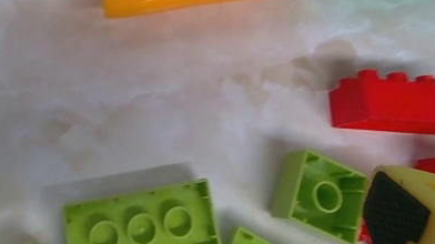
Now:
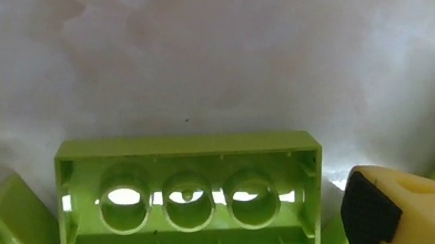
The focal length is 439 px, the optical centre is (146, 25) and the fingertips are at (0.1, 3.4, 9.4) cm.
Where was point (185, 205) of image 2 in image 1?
[140, 232]
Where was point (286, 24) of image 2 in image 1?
[179, 124]
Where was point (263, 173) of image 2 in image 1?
[179, 201]
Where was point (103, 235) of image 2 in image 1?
out of view
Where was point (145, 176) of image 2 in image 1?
[114, 216]
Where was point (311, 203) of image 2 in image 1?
[209, 215]
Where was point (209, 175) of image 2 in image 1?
[150, 208]
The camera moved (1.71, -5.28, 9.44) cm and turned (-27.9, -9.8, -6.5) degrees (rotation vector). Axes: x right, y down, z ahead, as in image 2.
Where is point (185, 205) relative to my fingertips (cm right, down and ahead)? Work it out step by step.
Same point in image 1: (140, 232)
Lens distortion: small
Without the rotation = (140, 232) rotated by (27.9, 9.8, 6.5) degrees = (204, 8)
Parallax in y = 8 - 205 = -197 px
Pixels from centre = 8 - 25 = -17 px
Depth = (focal length × move down - pixels from centre × move ahead) / parallax = (439 × (-5.28) - (-17) × 9.44) / (-197) = (-2317.92 - (-160.48)) / (-197) = -2157.44 / (-197) = 11.0 cm
Right of the camera = (x - centre x) × depth / focal length = (185 - 146) × 11.0 / 439 = 1.0 cm
Down from the camera = (y - centre y) × depth / focal length = (205 - 25) × 11.0 / 439 = 4.5 cm
Offset = (right, down, depth) - fingertips = (1.0, 4.5, 11.0) - (0.1, 3.4, 9.4) = (0.9, 1.1, 1.6) cm
Is that point where the fingertips would close? maybe
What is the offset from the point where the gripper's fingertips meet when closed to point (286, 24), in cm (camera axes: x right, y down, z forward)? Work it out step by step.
Same point in image 1: (179, 124)
Lens distortion: small
Without the rotation = (179, 124) rotated by (27.9, 9.8, 6.5) degrees = (259, -87)
Parallax in y = -87 - 24 = -111 px
Pixels from centre = -87 - 25 = -112 px
Depth = (focal length × move down - pixels from centre × move ahead) / parallax = (439 × (-5.28) - (-112) × 9.44) / (-111) = (-2317.92 - (-1057.28)) / (-111) = -1260.64 / (-111) = 11.4 cm
Right of the camera = (x - centre x) × depth / focal length = (286 - 146) × 11.4 / 439 = 3.6 cm
Down from the camera = (y - centre y) × depth / focal length = (24 - 25) × 11.4 / 439 = 0.0 cm
Offset = (right, down, depth) - fingertips = (3.6, 0.0, 11.4) - (0.1, 3.4, 9.4) = (3.5, -3.4, 2.0) cm
Is that point where the fingertips would close? no
